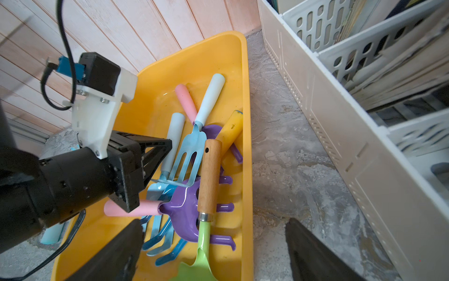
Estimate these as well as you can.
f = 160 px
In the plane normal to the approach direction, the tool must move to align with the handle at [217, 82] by 0.001 m to the right and 0.045 m up.
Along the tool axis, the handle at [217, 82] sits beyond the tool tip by 0.237 m.
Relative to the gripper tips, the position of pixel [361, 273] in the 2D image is lower.
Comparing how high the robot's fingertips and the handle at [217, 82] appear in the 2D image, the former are lower.
